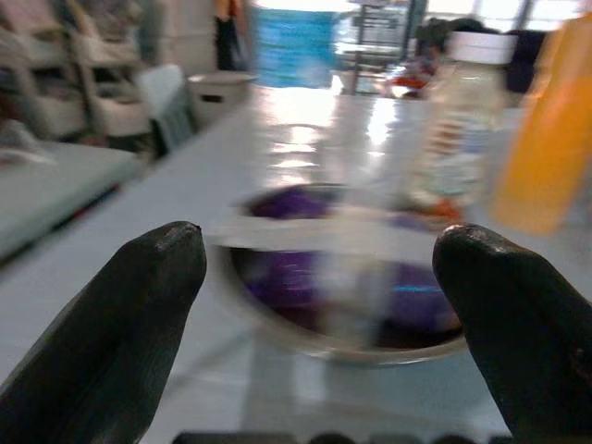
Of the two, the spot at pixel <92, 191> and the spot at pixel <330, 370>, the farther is the spot at pixel <92, 191>.
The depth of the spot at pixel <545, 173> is 11.2 inches.
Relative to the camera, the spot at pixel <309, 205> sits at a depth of 9.9 inches.
